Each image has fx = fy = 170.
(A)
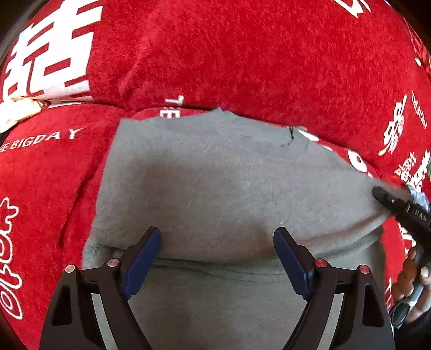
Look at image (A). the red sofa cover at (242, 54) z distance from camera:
0.174 m
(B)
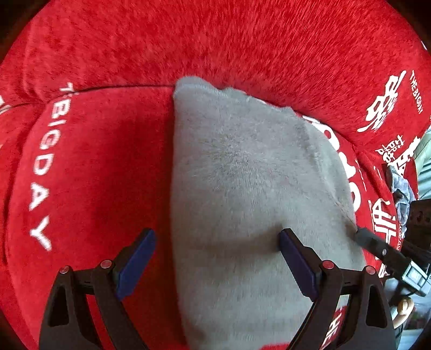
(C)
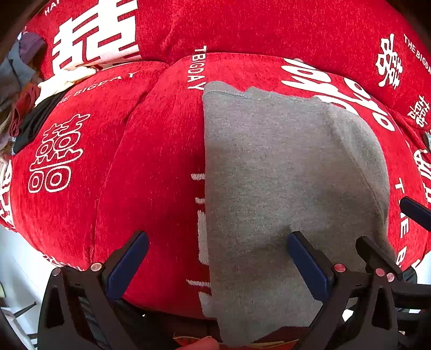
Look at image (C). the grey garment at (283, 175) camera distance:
0.128 m
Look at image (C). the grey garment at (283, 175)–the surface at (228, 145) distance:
0.052 m
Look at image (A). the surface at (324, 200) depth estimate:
0.178 m
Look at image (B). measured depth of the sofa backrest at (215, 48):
0.127 m
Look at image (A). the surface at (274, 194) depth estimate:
0.168 m
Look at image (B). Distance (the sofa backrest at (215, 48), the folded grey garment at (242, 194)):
0.145 m
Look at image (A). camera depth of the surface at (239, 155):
0.198 m
